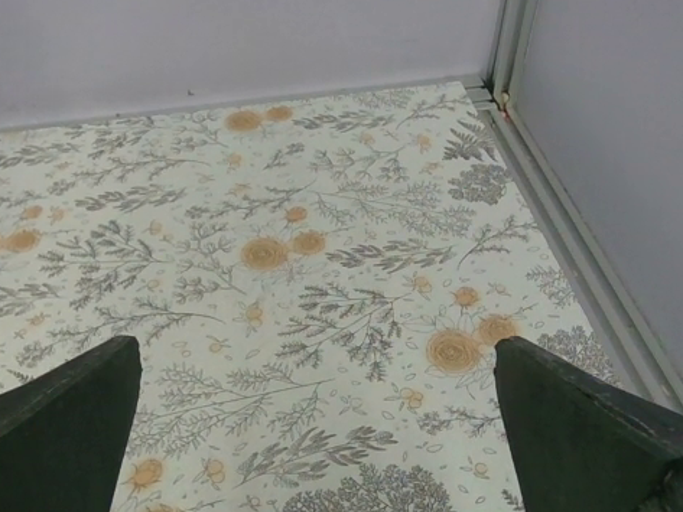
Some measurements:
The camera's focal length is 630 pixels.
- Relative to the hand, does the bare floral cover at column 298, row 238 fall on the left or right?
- left
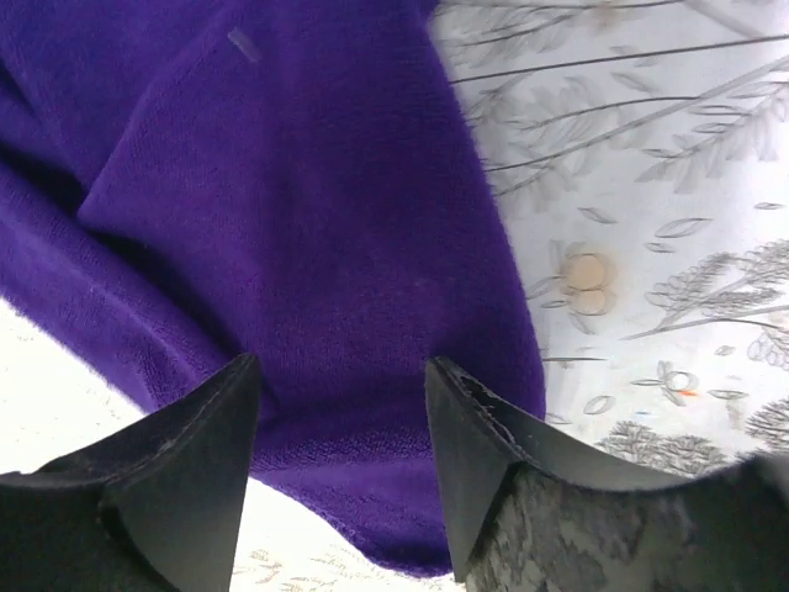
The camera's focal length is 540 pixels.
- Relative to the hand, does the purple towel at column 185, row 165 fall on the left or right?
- left
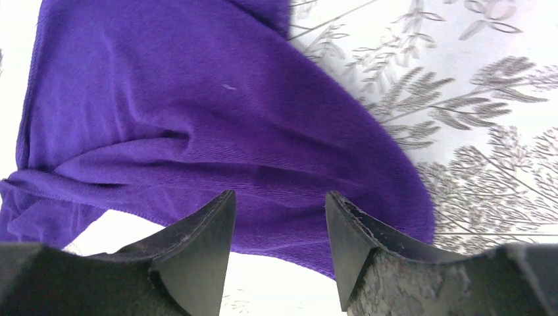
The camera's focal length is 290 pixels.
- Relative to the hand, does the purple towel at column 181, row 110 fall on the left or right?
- left
